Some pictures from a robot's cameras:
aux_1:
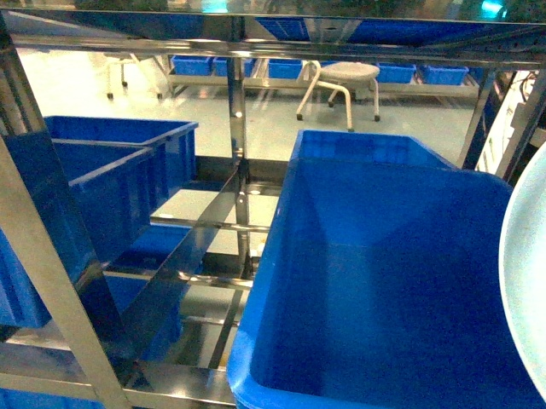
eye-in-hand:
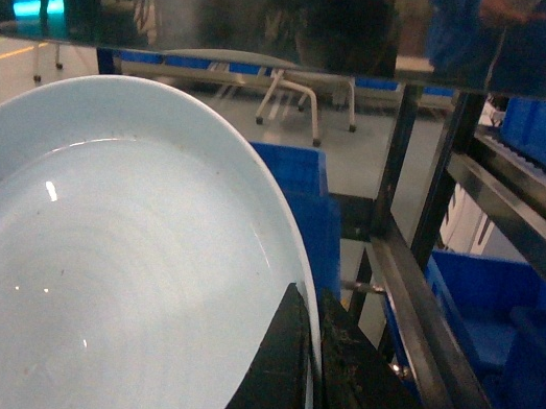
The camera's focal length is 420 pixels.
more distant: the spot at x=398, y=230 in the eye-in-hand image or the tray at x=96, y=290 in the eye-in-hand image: The spot at x=398, y=230 in the eye-in-hand image
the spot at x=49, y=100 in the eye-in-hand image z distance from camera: 14 centimetres
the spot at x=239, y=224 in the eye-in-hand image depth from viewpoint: 12 centimetres
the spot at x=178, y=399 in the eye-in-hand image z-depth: 11 centimetres
